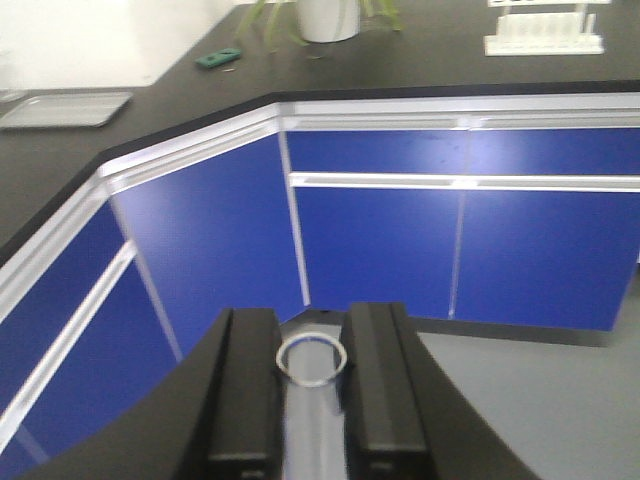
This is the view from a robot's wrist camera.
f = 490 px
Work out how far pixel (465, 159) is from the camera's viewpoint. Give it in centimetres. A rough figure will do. About 103 cm from the camera.
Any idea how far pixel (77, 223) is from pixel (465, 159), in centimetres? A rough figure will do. Roughly 75 cm.
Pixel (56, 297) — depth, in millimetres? Looks like 770 mm.
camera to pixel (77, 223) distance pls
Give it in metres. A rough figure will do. It's 0.81 m away.
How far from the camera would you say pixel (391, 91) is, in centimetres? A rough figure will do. I'd estimate 95 cm.
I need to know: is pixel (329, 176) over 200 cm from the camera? No
